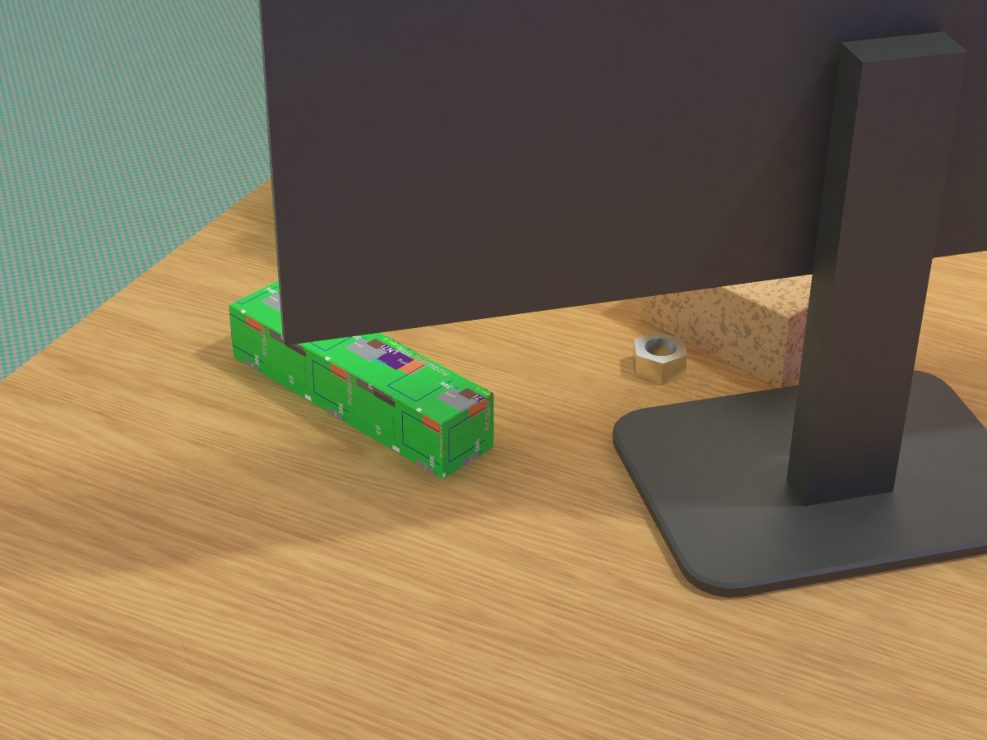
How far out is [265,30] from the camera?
2.577 feet

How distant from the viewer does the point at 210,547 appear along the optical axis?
97.7cm

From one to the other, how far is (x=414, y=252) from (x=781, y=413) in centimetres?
30.5

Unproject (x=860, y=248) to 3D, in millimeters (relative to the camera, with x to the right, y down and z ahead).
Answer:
(188, -62, 905)

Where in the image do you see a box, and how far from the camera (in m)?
(371, 386), 1.040 m

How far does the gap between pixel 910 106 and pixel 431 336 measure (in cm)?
39.6

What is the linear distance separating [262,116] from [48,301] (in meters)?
0.728

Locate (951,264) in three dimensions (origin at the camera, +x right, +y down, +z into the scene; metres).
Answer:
(0.321, -0.074, 1.239)

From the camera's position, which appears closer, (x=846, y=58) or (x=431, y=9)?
(x=431, y=9)

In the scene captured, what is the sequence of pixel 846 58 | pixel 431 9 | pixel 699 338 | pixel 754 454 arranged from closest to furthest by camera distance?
pixel 431 9 < pixel 846 58 < pixel 754 454 < pixel 699 338

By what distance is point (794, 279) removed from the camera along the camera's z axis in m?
1.115

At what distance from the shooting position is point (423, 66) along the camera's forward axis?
81.5cm

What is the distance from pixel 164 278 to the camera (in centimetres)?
121.6

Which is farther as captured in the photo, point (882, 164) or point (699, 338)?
point (699, 338)

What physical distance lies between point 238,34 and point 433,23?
299.4cm

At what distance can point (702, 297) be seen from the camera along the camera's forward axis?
112.4 centimetres

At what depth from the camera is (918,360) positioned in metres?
1.137

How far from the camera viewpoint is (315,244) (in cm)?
85.2
